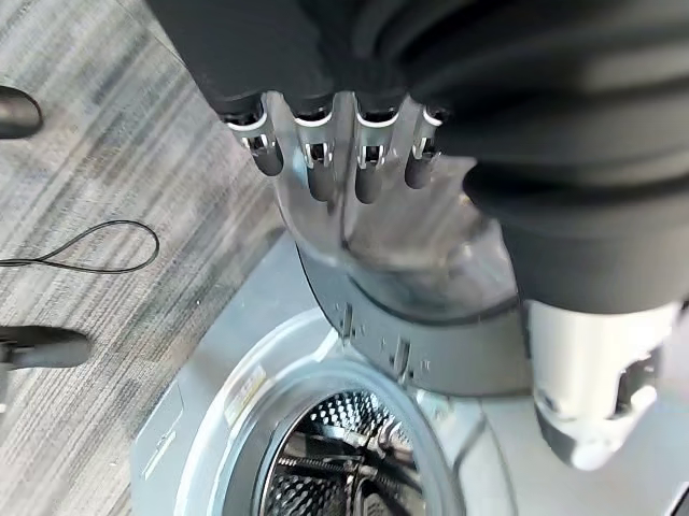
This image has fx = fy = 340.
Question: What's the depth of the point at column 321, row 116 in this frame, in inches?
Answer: about 4.6 inches

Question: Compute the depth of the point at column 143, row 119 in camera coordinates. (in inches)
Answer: about 20.3 inches

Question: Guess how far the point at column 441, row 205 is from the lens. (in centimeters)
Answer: about 25.6 centimeters

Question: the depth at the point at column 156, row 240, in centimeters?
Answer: about 58.2 centimeters

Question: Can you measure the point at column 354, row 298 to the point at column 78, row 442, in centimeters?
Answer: about 66.3 centimeters

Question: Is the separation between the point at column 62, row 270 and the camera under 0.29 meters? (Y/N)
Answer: N

